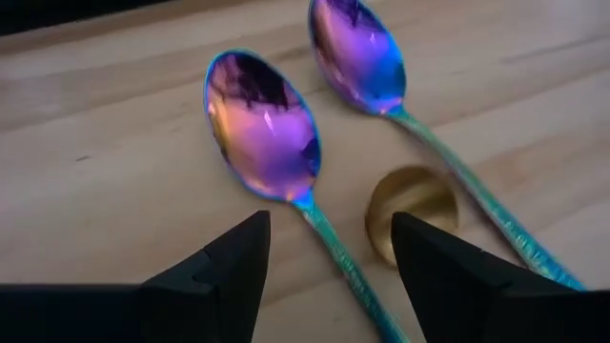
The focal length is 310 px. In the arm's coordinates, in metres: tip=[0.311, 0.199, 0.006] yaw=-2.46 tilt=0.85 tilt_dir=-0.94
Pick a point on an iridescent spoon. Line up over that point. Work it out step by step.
Iridescent spoon: at (264, 129)
Where the gripper would land: (331, 237)
Gap right in the image ≈ -0.026 m
Gap up in the image ≈ 0.036 m
Image right, in the arm's axes = (cos(yaw), sin(yaw)) = (cos(-2.46), sin(-2.46)) = (-0.777, -0.630)
Image up, in the arm's axes = (-sin(yaw), cos(yaw)) = (0.630, -0.777)
Move = gap right * image right + gap up * image up = -0.026 * (-0.777, -0.630) + 0.036 * (0.630, -0.777) = (0.043, -0.012) m
Target = tip + move = (0.311, 0.199) + (0.043, -0.012) = (0.354, 0.187) m
Length of the move = sqrt(0.043^2 + (-0.012)^2) = 0.045 m
Already lined up (within 0.02 m)? 0.045 >= 0.02, so no
